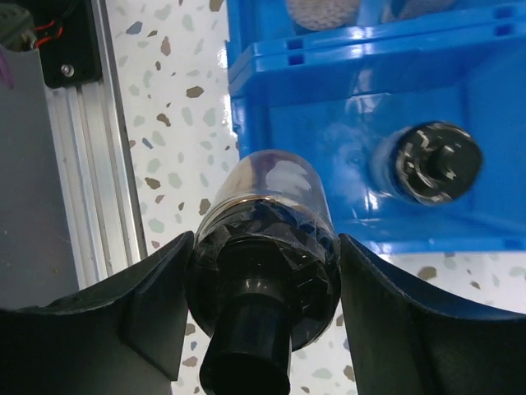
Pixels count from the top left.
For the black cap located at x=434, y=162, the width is 2.1 inches.
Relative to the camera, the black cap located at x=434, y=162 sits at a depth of 7.8 inches.
